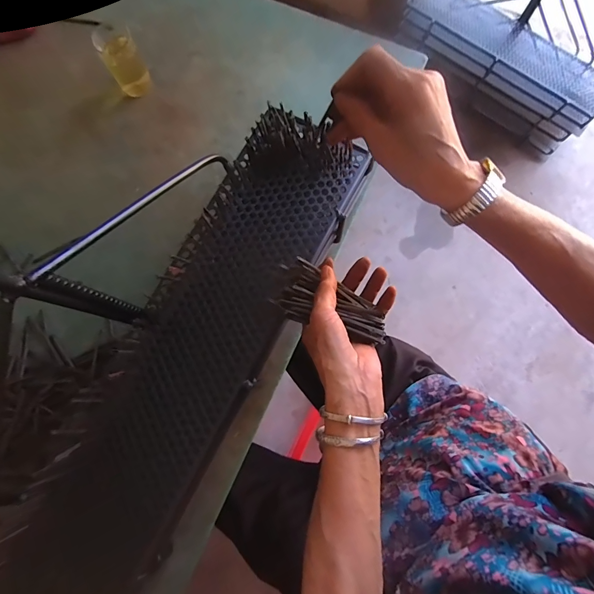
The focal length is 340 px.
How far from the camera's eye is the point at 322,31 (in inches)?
22.61

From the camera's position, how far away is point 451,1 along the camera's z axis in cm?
107.0

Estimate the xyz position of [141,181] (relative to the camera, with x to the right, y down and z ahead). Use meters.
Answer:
(-0.230, -0.172, 0.519)

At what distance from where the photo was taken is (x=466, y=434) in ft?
1.31

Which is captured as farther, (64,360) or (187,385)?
(64,360)

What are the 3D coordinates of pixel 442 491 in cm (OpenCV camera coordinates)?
(14.7, 19.7, 34.2)

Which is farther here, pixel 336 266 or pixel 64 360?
pixel 336 266

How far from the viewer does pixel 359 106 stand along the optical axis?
28.8cm

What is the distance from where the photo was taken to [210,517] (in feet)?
1.35

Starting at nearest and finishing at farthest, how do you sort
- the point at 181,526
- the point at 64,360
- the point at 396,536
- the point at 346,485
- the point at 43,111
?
the point at 346,485 → the point at 396,536 → the point at 181,526 → the point at 64,360 → the point at 43,111

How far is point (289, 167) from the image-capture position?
1.370 ft

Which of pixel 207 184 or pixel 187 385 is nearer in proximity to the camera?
pixel 187 385

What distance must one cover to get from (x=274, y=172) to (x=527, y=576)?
0.42 meters

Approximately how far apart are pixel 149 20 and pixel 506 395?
1.24 metres

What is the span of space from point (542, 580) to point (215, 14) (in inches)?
29.25

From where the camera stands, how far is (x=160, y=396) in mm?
372

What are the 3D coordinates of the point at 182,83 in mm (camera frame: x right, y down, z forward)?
(-176, -329, 541)

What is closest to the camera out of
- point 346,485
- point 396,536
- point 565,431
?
point 346,485

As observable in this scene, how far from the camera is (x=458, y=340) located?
3.570ft

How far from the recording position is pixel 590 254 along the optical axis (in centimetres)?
30.2

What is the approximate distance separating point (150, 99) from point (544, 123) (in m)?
1.13

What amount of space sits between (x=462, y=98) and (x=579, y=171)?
1.685 ft

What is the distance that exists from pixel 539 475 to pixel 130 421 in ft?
1.41
